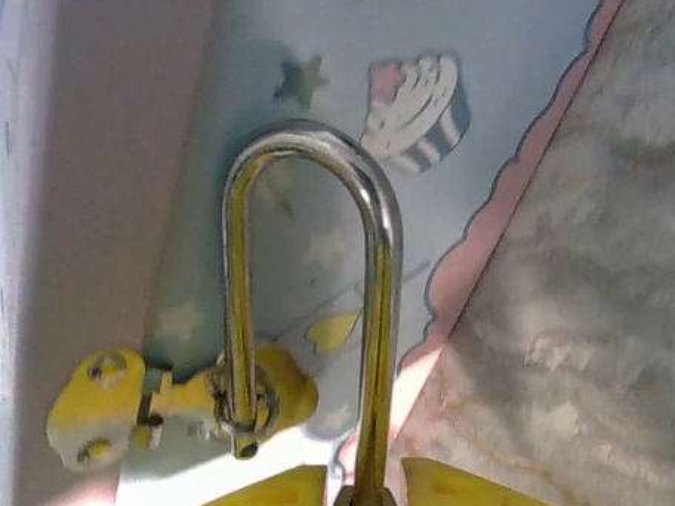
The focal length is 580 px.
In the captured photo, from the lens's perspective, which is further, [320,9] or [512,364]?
[512,364]

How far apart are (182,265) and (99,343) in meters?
0.01

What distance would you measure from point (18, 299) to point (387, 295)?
0.136 ft

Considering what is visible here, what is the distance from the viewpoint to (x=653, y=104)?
0.08m

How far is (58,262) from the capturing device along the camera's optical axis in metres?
0.06

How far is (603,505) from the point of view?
85mm

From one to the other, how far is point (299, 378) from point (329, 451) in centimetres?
2.6

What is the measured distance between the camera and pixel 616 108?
85 millimetres

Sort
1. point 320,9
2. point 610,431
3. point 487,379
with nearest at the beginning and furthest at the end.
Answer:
point 320,9 → point 610,431 → point 487,379

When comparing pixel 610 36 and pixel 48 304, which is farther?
pixel 610 36

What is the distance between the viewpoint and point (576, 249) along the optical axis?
0.09 meters

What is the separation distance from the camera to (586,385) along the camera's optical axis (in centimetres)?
8.8

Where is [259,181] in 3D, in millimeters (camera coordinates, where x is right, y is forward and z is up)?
(-10, 73, 9)

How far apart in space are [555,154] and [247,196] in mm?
52

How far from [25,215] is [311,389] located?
0.171 feet

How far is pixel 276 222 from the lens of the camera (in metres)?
0.08

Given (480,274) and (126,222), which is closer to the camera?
(126,222)

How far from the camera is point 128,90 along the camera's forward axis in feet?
0.19

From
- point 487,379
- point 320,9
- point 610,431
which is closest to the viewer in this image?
point 320,9

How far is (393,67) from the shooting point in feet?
0.24

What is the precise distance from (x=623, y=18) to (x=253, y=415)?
8.0 cm

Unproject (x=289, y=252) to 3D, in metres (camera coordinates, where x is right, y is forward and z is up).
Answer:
(-0.007, 0.082, 0.000)

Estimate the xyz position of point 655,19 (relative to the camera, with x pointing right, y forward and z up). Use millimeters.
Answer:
(45, 80, 33)
